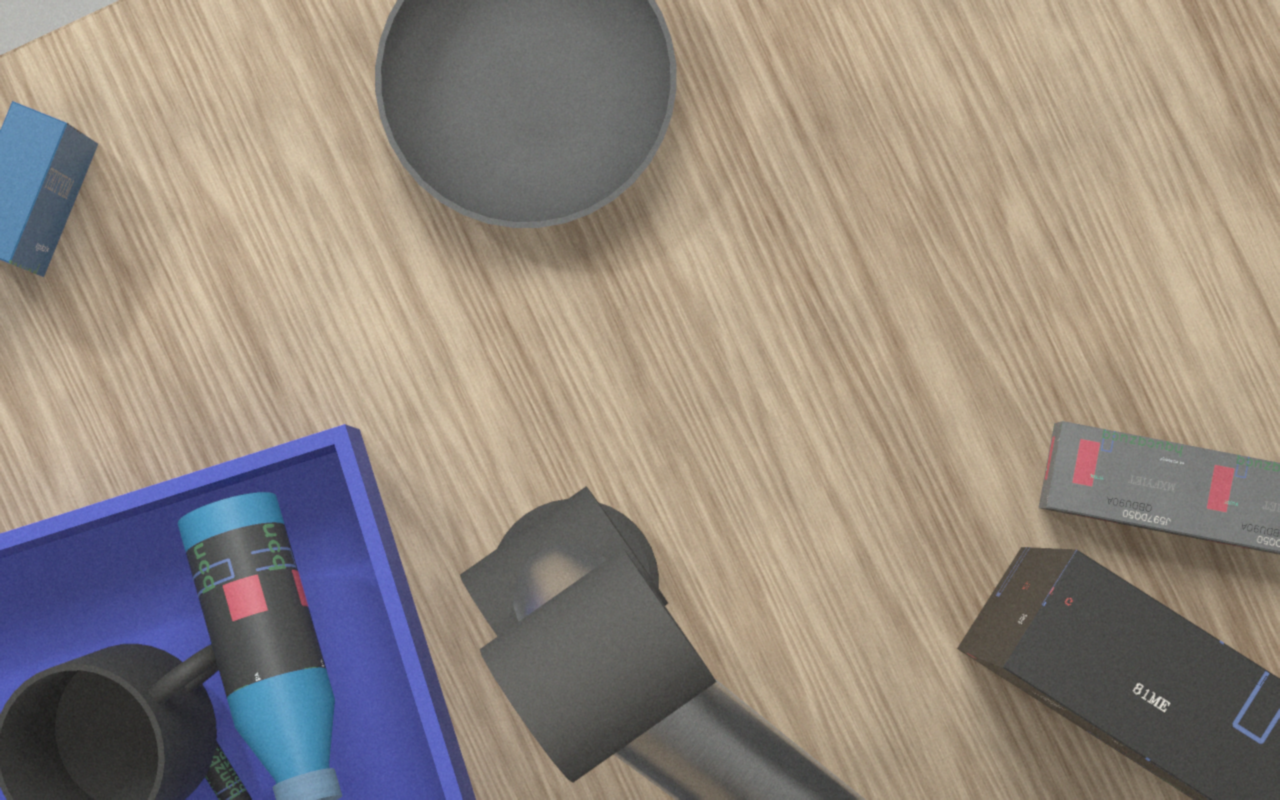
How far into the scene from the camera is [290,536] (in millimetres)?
1594

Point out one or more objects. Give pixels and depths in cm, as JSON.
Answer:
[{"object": "bottle", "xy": [264, 640], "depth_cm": 148.4}, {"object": "mug", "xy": [109, 728], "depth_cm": 158.0}]

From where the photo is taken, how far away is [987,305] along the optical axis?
159.9cm

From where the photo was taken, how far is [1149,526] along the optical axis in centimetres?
155.7

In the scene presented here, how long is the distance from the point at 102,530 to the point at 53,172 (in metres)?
0.185

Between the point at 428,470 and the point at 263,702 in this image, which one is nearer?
the point at 263,702

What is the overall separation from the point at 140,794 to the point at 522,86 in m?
0.399

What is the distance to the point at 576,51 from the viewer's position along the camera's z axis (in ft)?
5.254

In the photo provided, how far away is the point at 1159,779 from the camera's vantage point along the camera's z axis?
1588 mm

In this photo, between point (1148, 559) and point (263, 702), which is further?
point (1148, 559)

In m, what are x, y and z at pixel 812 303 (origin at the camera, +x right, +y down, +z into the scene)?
(0.086, -0.048, 1.599)

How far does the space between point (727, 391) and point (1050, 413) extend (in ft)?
0.529

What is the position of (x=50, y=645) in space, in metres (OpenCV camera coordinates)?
(-0.293, 0.122, 1.593)

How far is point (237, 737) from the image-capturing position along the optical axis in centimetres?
159.0

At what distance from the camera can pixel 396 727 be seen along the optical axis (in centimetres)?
159.0

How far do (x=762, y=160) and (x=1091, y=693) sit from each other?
1.190ft

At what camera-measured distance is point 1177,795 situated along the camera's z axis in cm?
158.8

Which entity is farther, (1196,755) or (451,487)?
(451,487)
